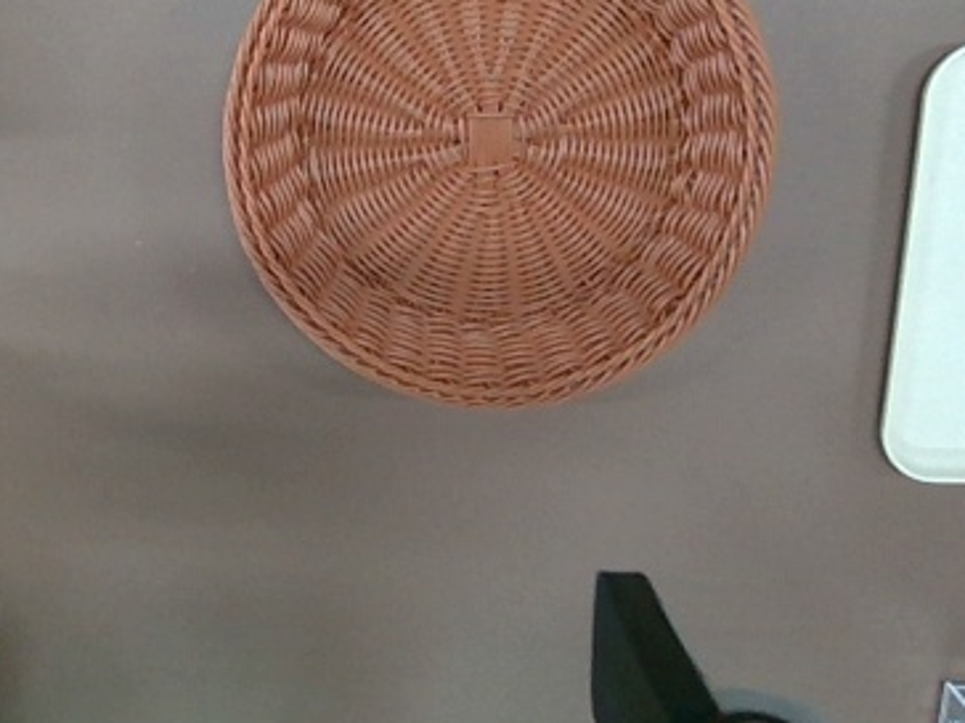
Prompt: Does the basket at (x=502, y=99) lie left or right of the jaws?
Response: right

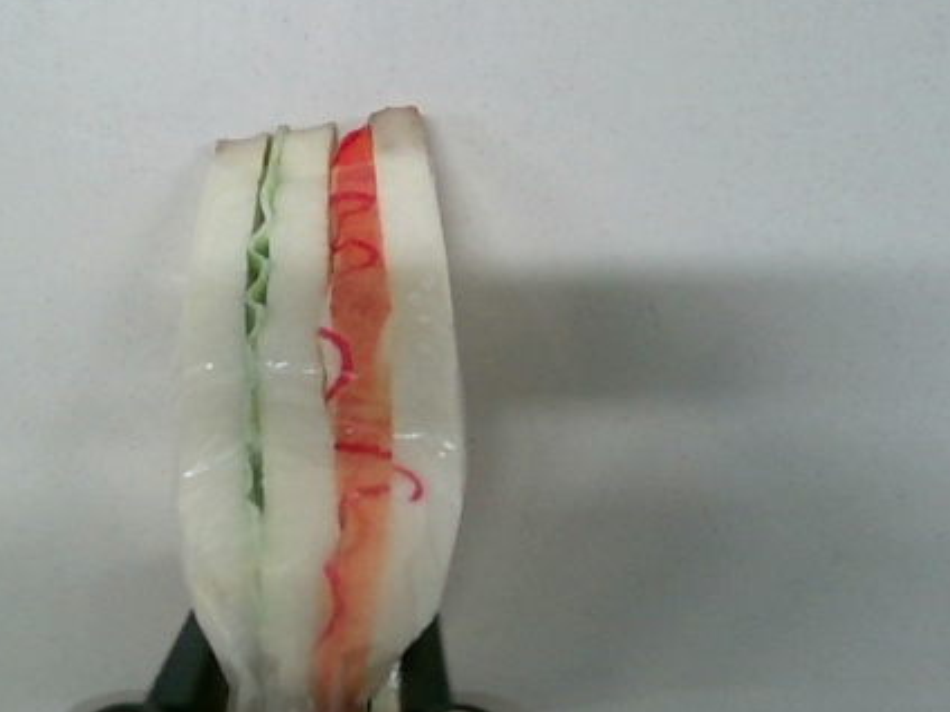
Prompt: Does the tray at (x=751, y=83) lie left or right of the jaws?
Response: right

